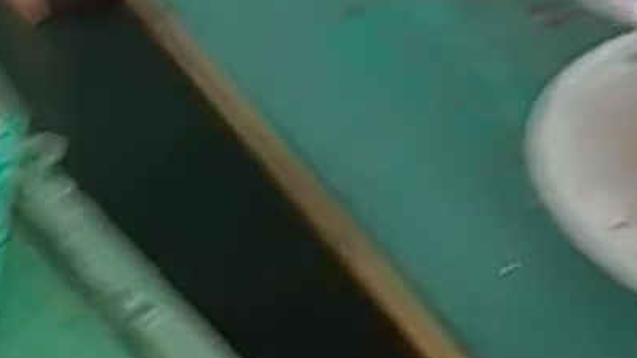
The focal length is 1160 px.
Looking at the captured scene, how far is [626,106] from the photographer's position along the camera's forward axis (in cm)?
69.3

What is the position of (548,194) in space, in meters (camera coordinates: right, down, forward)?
(0.123, 0.008, 0.649)

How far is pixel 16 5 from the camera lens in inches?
85.80

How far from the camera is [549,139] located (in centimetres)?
68.2

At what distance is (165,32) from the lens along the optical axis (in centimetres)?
78.4

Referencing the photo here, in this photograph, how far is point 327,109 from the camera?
0.736 meters

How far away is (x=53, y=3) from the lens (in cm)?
213.3

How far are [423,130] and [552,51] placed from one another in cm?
11.3

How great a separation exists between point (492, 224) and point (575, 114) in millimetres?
101

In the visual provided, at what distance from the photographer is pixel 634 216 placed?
0.628m

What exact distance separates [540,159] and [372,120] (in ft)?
0.356

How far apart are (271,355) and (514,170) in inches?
14.35

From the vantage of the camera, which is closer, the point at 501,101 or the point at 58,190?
the point at 58,190

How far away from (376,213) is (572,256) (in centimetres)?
10.5

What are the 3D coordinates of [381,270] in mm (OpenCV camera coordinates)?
(32, 47, 614)

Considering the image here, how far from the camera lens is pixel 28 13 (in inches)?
85.94

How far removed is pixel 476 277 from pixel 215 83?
0.761 feet

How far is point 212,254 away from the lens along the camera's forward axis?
3.490ft

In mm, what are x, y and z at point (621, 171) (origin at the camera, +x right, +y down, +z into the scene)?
(163, -5, 652)
